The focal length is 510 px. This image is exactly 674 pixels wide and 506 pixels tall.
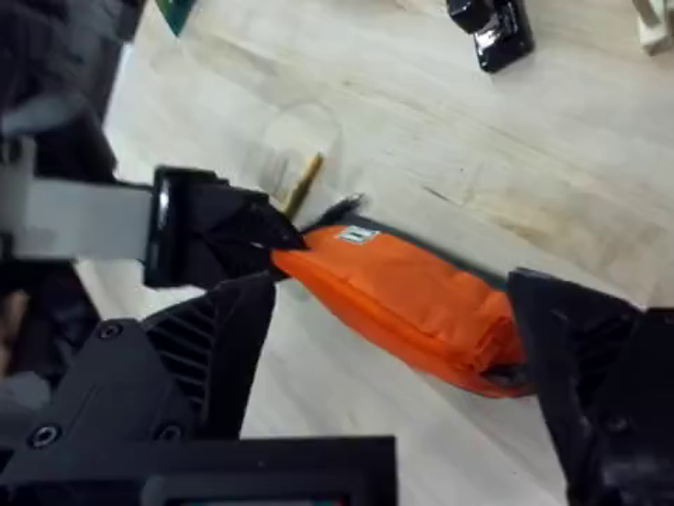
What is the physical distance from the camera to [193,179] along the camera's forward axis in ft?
1.444

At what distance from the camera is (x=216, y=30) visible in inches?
29.56

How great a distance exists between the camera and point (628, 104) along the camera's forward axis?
313 millimetres

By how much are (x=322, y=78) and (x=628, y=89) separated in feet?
1.068

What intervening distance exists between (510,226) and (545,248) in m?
0.032

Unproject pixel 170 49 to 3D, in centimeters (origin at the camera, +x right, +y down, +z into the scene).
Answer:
(-26.7, -33.0, 85.7)

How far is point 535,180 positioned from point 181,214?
280mm

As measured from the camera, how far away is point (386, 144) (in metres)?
0.469

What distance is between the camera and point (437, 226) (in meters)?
0.414

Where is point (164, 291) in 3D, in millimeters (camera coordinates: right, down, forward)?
(-240, 54, 755)

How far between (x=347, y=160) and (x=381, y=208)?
73mm

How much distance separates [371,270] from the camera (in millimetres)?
357

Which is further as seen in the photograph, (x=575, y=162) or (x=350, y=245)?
(x=350, y=245)

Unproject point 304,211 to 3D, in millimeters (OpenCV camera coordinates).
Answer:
(-34, -44, 546)

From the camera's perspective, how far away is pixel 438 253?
410 millimetres

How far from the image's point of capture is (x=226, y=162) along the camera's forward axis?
67.9cm

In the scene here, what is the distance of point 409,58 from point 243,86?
0.281 metres

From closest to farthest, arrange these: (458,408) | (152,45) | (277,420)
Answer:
(458,408), (277,420), (152,45)

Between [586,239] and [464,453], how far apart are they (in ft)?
0.583

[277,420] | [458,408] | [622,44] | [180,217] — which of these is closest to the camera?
[622,44]

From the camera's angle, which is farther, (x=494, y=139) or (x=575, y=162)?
(x=494, y=139)

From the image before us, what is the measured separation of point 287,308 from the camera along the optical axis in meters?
0.546

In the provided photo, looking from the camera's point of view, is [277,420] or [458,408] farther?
[277,420]
